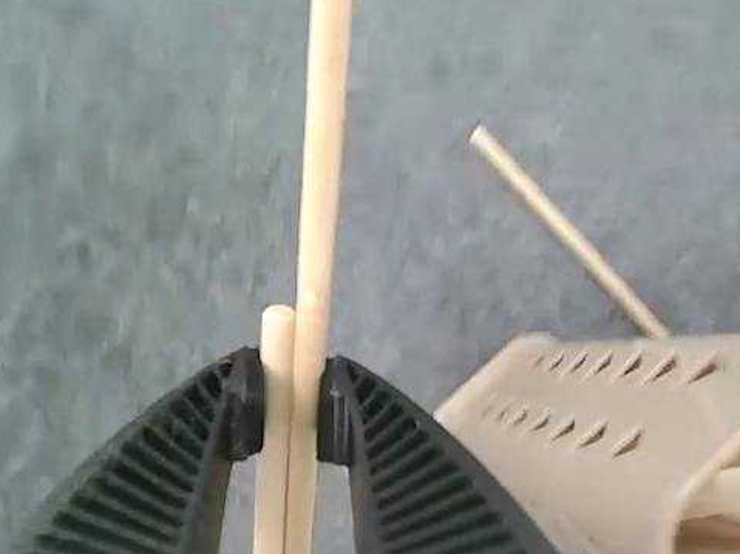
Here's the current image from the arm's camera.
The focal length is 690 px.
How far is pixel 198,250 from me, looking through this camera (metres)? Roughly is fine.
0.27
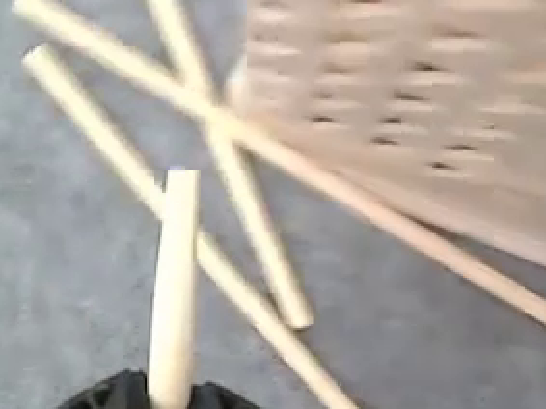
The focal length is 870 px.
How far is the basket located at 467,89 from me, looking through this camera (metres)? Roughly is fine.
0.16
